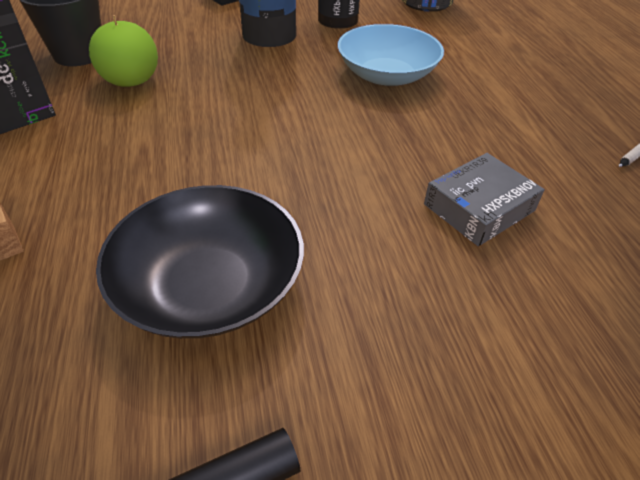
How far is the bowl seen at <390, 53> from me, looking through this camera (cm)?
Its depth is about 66.8 cm.
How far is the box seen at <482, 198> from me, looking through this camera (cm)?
Its depth is about 44.0 cm.
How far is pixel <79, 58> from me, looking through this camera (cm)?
Its depth is about 63.4 cm.
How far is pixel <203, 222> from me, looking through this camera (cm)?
Its depth is about 43.3 cm.
